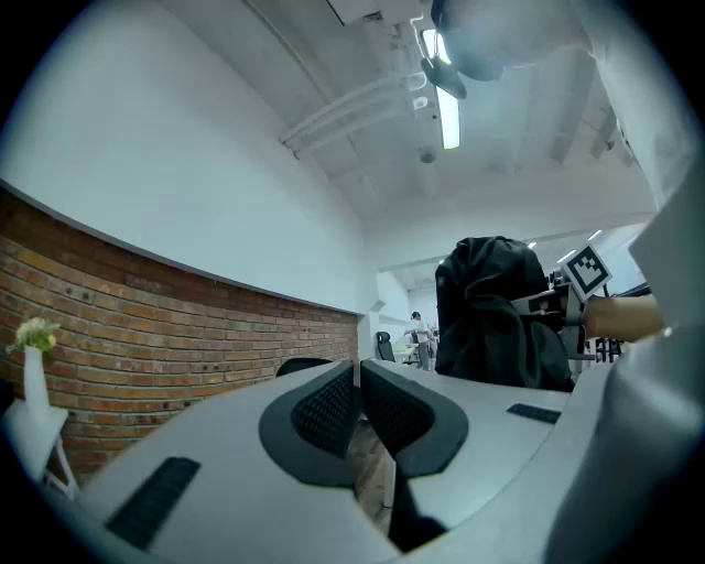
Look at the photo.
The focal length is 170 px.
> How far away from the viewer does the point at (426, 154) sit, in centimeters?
142.7 centimeters
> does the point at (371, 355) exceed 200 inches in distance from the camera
nope
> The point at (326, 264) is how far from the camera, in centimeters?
162.7 centimeters
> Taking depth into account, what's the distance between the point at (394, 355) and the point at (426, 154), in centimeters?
274.6 centimeters
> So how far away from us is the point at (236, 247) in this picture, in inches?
31.1 inches
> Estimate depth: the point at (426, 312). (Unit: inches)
199.3 inches
